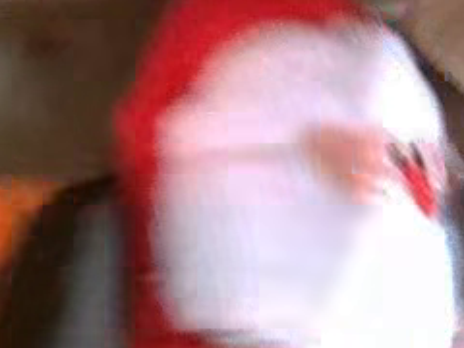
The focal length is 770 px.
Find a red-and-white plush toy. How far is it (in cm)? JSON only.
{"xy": [308, 339], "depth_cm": 8.8}
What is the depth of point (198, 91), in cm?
10.3
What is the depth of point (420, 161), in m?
0.097
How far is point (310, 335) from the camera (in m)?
0.088
